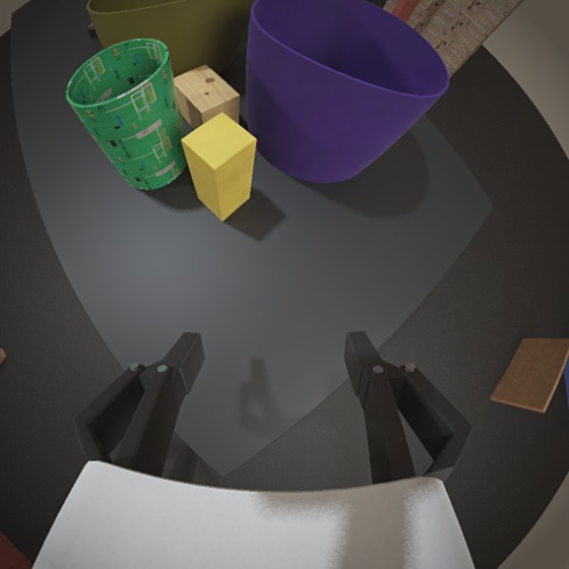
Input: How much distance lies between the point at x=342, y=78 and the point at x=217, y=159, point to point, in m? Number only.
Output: 0.101
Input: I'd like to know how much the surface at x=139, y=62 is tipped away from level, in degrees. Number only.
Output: 90
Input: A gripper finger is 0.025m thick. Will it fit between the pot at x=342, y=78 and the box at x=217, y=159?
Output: Yep.
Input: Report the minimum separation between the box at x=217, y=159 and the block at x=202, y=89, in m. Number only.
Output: 0.055
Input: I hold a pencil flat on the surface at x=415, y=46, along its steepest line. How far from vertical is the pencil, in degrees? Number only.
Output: 0
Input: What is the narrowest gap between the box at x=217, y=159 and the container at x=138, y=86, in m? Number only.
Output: 0.038
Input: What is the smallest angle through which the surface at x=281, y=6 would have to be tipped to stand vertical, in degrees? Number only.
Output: 0
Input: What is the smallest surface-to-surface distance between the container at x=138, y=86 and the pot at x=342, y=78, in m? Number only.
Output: 0.065
